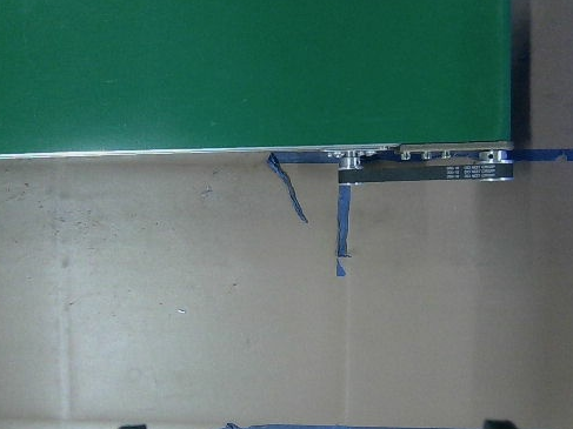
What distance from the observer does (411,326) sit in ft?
1.540

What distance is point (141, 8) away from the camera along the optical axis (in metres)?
0.401

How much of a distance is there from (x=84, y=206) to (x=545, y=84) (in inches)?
15.84

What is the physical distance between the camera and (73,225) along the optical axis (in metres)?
0.477

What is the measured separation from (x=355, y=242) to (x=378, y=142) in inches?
4.18

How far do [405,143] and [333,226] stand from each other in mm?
107

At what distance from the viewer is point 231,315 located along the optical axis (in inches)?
18.69

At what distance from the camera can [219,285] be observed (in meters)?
0.474

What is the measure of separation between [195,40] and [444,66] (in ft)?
0.584

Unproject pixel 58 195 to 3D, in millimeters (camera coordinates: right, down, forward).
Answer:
(-200, -17, 476)

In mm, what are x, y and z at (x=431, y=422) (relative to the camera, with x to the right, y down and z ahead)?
(126, 181, 471)

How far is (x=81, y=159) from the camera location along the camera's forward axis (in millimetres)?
475

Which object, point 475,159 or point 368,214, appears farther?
point 368,214

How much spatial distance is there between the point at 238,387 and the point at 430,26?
33.0cm

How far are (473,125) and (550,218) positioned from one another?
129 mm

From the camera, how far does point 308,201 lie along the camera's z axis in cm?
46.9

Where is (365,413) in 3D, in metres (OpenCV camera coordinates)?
(0.069, 0.174, 0.473)

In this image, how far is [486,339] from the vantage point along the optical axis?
0.467 metres

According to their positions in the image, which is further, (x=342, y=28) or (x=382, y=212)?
(x=382, y=212)

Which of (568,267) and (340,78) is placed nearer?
(340,78)

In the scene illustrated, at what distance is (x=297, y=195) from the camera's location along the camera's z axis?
0.469 meters
